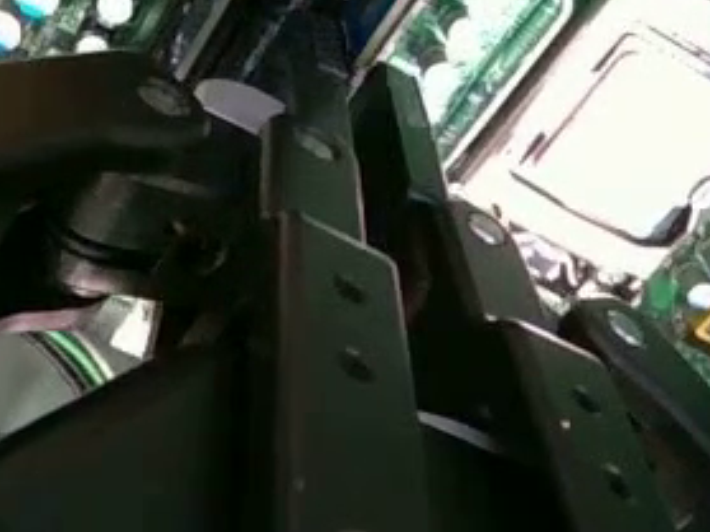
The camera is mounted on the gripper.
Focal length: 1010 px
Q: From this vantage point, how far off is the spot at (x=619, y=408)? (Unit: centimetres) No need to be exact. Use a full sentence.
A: The z-distance from the camera to the spot at (x=619, y=408) is 10 cm.
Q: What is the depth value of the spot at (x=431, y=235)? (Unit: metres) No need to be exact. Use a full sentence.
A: The z-distance from the camera to the spot at (x=431, y=235) is 0.13 m.
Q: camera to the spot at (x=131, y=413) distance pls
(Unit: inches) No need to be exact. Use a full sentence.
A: The camera is separated from the spot at (x=131, y=413) by 3 in.
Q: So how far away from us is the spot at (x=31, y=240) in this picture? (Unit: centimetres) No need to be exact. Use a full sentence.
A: The spot at (x=31, y=240) has a depth from the camera of 10 cm.
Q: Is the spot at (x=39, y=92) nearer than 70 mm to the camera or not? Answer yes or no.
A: no
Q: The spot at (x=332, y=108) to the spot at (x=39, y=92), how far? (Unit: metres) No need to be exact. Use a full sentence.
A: The real-world distance between the spot at (x=332, y=108) and the spot at (x=39, y=92) is approximately 0.05 m.
